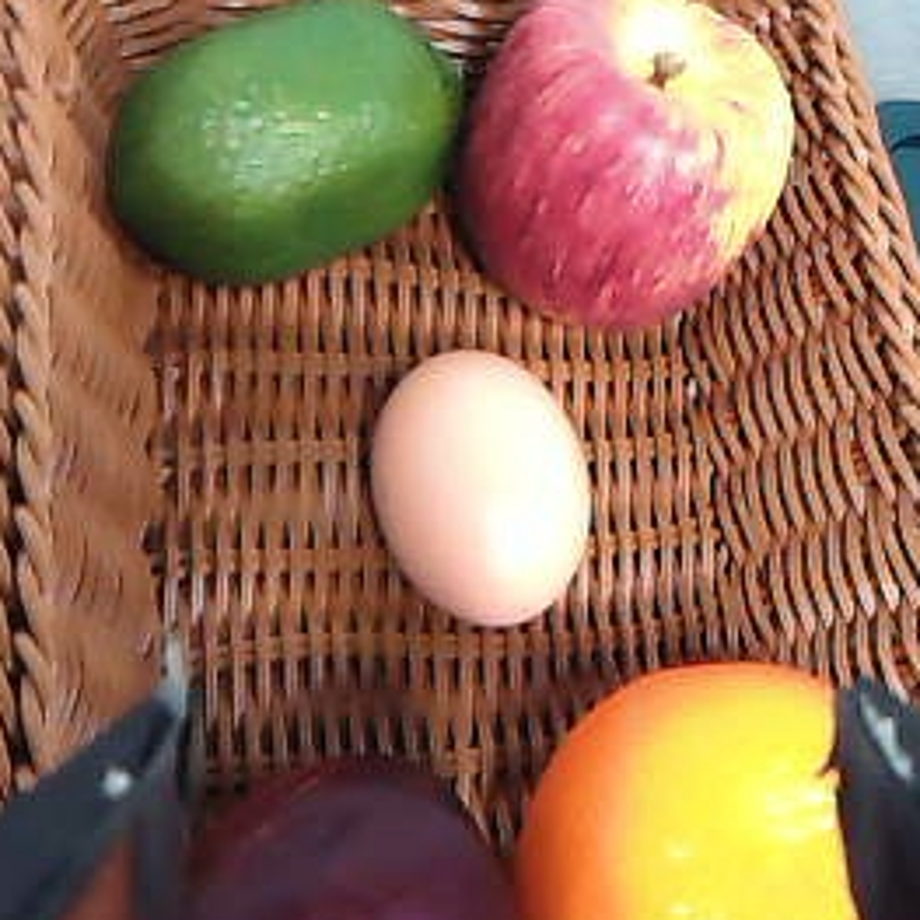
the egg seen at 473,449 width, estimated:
44 mm
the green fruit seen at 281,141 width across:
51 mm
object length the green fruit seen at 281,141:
78 mm
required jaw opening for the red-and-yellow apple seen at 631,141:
67 mm
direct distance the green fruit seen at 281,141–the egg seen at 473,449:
73 mm
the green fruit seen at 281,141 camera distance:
317 mm
